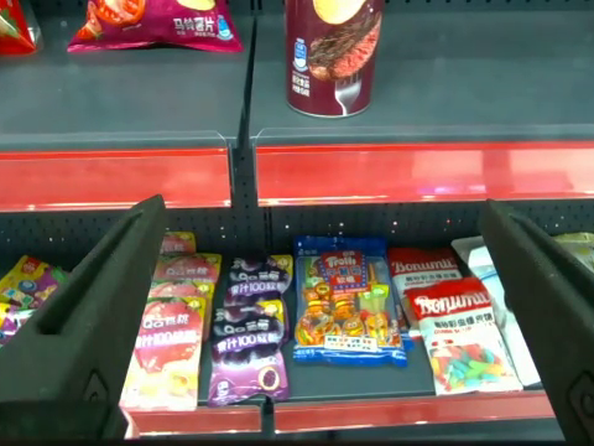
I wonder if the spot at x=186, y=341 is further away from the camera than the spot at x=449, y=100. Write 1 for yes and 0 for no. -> 1
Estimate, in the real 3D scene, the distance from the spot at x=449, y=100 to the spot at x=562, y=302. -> 246 mm
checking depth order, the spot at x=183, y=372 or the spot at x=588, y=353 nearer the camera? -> the spot at x=588, y=353
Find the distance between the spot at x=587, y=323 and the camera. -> 78 mm
